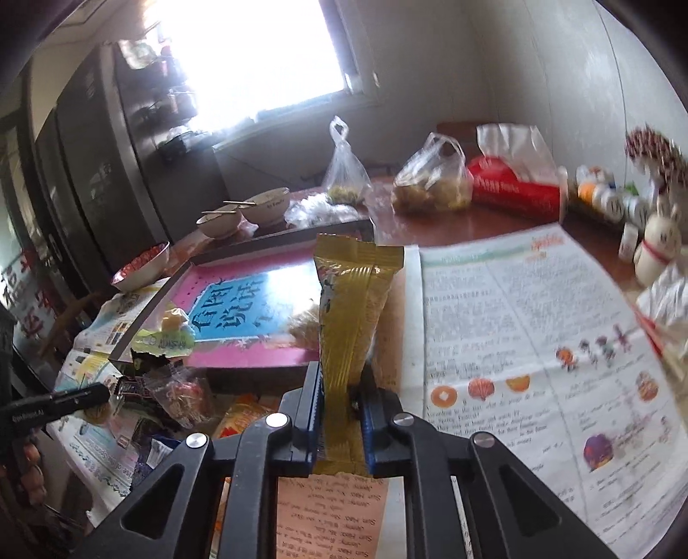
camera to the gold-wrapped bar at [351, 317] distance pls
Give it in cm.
9.8 cm
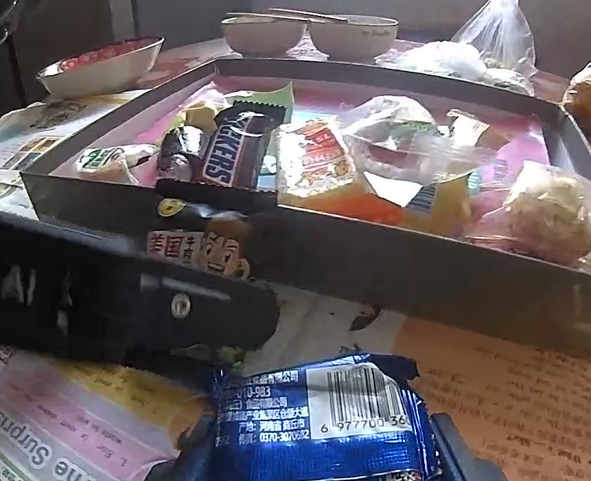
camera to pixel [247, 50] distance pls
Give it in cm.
51.8 cm
